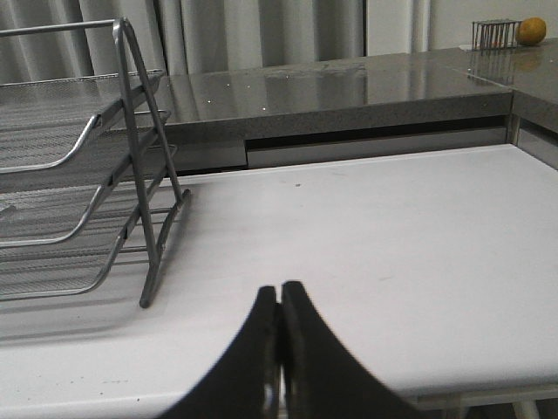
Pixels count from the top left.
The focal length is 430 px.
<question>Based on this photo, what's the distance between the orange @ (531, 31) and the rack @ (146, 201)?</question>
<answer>111.3 cm.</answer>
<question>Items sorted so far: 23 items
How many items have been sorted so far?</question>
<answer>23 items</answer>
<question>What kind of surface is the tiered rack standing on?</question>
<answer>It stands on a plain, flat white surface.</answer>
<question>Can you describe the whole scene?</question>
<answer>A tiered wire rack stands on the left of a white surface, most of which is empty. Behind it is a raised dark counter, with a small slatted item and a round orange object at the far right. The dark, blurry tip of the gripper pokes in at the bottom.</answer>
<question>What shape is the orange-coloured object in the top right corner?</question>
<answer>It is round, like a ball or a piece of fruit.</answer>
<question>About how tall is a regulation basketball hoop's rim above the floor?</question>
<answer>About 3.05 metres (10 feet)</answer>
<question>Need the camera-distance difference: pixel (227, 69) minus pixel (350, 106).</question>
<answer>60.6 cm.</answer>
